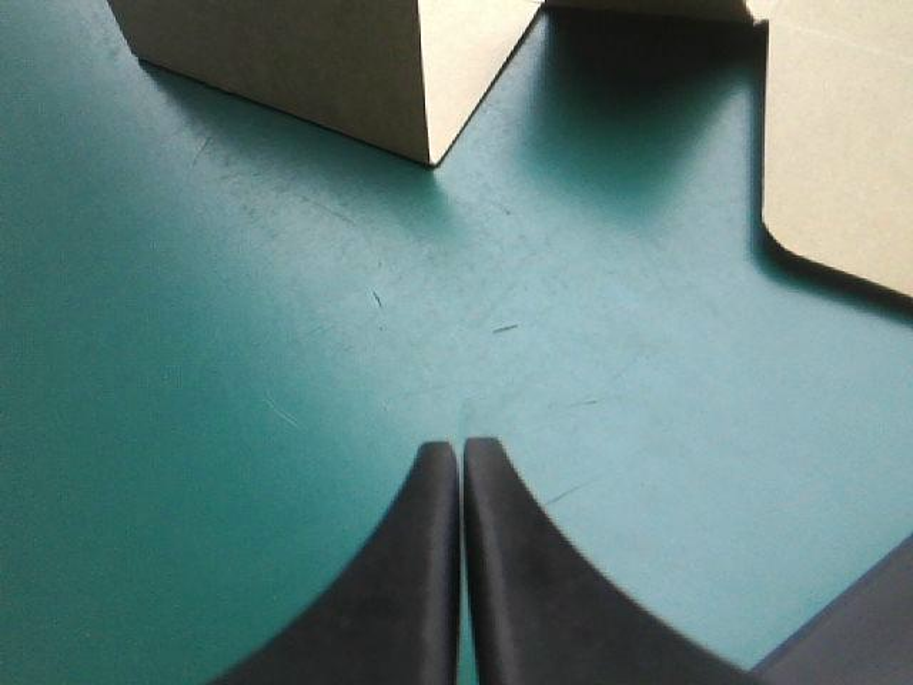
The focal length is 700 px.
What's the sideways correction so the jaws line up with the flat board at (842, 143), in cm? 15 cm to the right
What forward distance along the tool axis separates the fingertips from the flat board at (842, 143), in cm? about 18 cm
